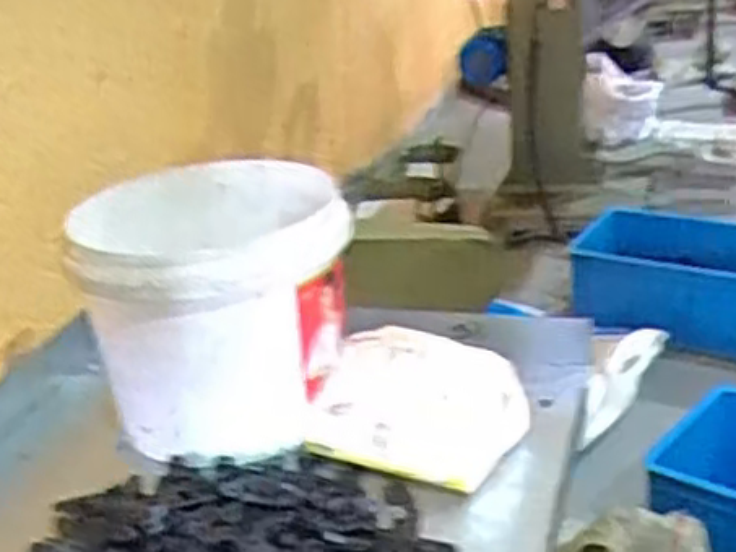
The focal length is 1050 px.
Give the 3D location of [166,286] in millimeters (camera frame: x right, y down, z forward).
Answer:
(-119, 6, 617)

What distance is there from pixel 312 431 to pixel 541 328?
204mm

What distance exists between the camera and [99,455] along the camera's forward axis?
0.707 metres

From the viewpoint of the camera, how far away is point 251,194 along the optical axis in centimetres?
78.3

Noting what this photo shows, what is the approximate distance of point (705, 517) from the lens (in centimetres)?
153.2

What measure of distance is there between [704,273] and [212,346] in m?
1.960

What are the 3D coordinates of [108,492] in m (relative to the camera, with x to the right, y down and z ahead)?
(-0.165, 0.138, 0.660)

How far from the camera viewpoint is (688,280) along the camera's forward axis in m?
2.397

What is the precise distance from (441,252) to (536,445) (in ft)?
3.797

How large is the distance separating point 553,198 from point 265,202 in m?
2.170

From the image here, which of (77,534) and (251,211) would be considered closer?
(77,534)

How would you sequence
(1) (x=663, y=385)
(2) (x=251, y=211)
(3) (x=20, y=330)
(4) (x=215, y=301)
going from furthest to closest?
(1) (x=663, y=385) → (3) (x=20, y=330) → (2) (x=251, y=211) → (4) (x=215, y=301)

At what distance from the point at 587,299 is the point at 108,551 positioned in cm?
191.1

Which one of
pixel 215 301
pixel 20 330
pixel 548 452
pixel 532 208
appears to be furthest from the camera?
pixel 532 208

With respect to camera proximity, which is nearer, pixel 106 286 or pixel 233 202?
pixel 106 286

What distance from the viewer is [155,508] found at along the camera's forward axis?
0.621 m

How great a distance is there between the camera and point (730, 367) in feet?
7.320

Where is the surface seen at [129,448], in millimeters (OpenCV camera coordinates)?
(-163, 118, 712)

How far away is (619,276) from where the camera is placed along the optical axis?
2.404 m

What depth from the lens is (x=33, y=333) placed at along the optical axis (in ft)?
6.425

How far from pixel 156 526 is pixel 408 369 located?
17.6 cm

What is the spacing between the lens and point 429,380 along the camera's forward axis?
64.2 cm
